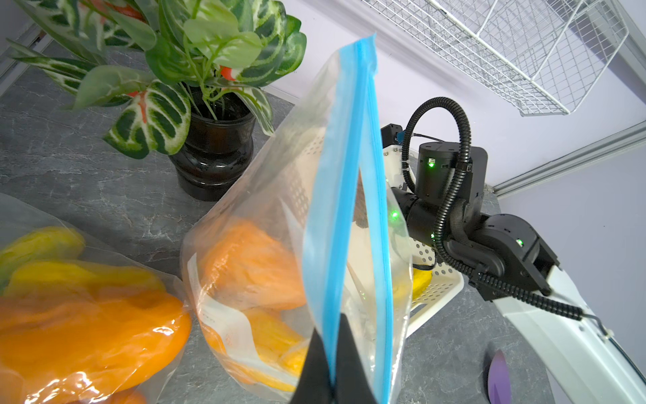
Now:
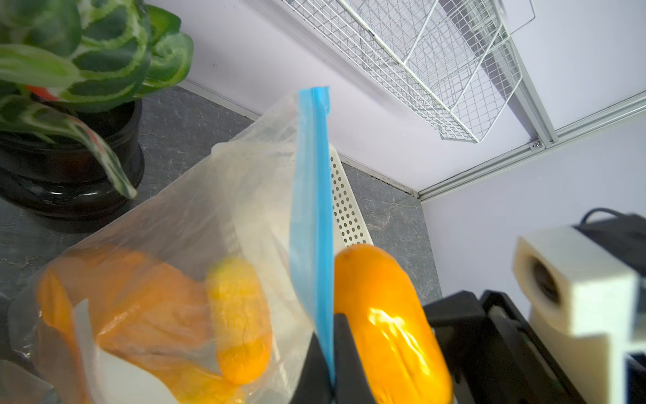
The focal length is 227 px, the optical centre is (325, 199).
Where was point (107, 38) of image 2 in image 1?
[264, 37]
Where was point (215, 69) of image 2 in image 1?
[294, 75]
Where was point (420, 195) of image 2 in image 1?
[496, 190]
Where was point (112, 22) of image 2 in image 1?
[267, 26]
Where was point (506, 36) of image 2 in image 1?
out of view
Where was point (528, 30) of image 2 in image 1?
out of view
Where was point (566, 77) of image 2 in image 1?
out of view
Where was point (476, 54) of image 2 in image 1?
[565, 17]
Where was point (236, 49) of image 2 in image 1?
[312, 55]
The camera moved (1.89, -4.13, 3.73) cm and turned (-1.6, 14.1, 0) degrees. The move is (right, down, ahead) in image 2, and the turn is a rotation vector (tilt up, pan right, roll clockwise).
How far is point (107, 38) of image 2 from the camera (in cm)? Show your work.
Same point in image 1: (264, 37)
Lens distortion: small, but non-square pixels can throw off triangulation
Estimated depth ≈ 10.1 cm
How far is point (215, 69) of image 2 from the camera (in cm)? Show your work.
Same point in image 1: (294, 75)
Lens distortion: small, but non-square pixels can throw off triangulation
Estimated depth ≈ 41.5 cm
